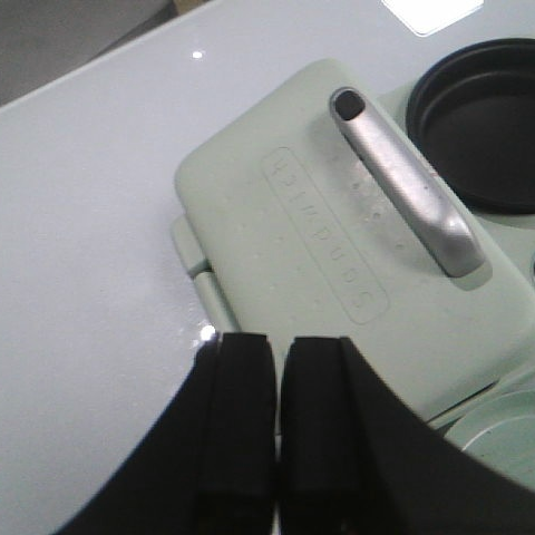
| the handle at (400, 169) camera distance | 31.0 centimetres |
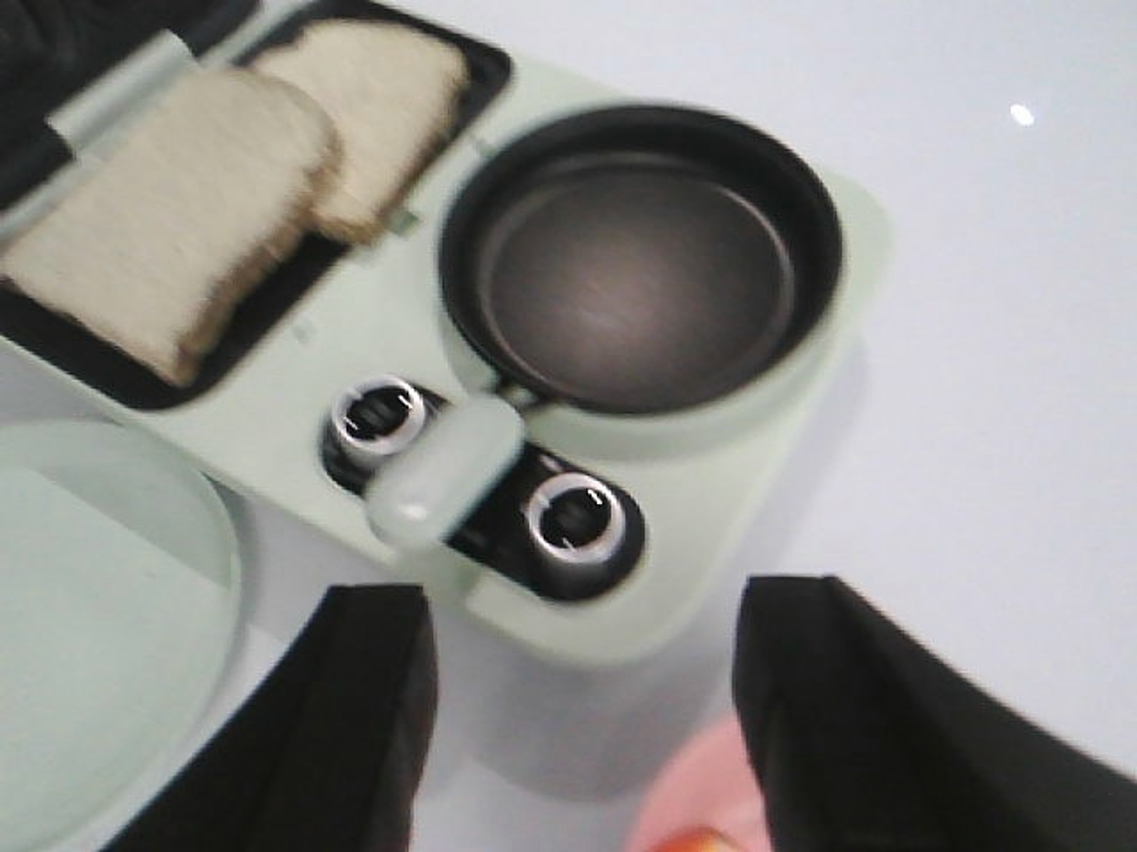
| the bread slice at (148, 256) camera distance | 35.2 centimetres |
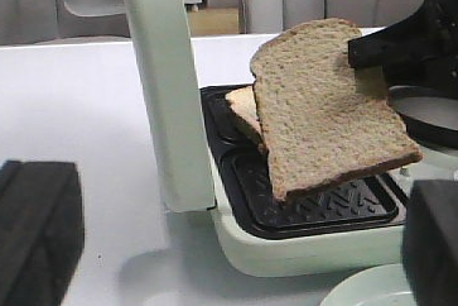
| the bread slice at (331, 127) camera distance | 43.2 centimetres |
